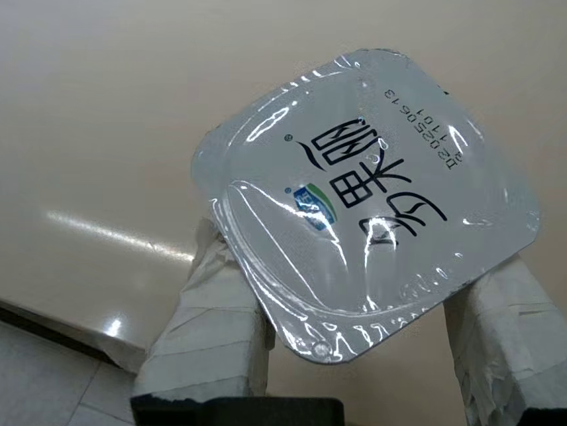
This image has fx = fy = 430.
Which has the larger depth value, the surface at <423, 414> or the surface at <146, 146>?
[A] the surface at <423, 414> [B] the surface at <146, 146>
[B] the surface at <146, 146>
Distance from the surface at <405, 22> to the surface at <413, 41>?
21 millimeters
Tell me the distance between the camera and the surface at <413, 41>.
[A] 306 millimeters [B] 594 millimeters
[A] 306 millimeters
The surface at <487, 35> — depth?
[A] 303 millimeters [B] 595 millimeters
[A] 303 millimeters
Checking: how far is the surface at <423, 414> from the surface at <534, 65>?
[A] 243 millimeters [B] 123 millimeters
[A] 243 millimeters
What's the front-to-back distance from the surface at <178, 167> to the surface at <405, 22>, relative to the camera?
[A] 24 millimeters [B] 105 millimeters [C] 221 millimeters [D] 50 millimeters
[D] 50 millimeters
